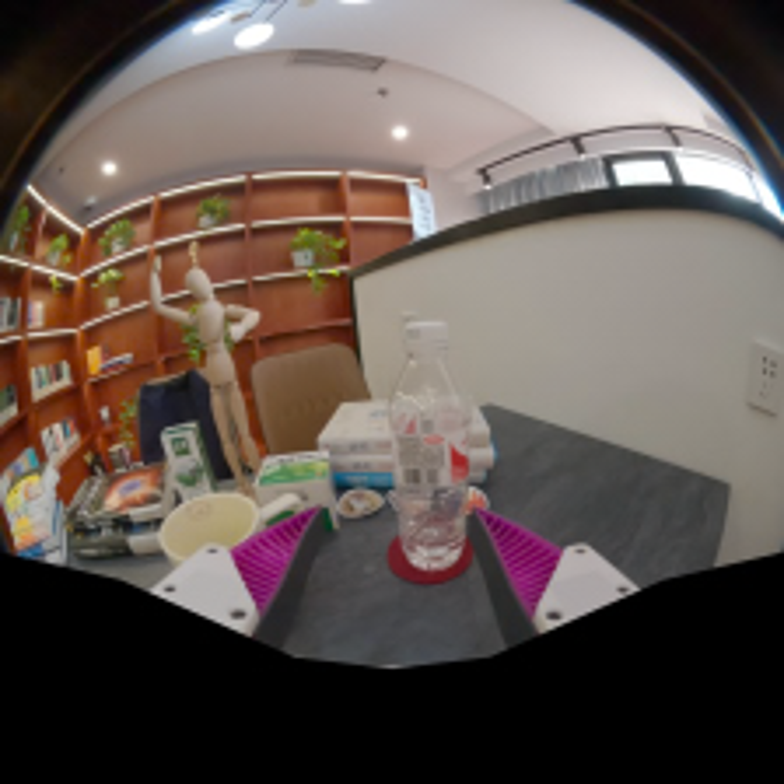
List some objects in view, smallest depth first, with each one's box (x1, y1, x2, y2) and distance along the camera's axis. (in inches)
clear plastic bottle: [388, 322, 472, 570]; 8.0 in
red round coaster: [388, 536, 472, 584]; 9.8 in
wooden mannequin figure: [150, 242, 262, 497]; 12.2 in
green white box: [256, 452, 340, 528]; 12.4 in
green white box: [161, 420, 217, 504]; 12.9 in
book stack: [318, 399, 497, 490]; 15.6 in
brown chair: [252, 343, 371, 455]; 38.3 in
green potted plant: [196, 196, 228, 228]; 65.6 in
green potted plant: [290, 228, 346, 294]; 81.1 in

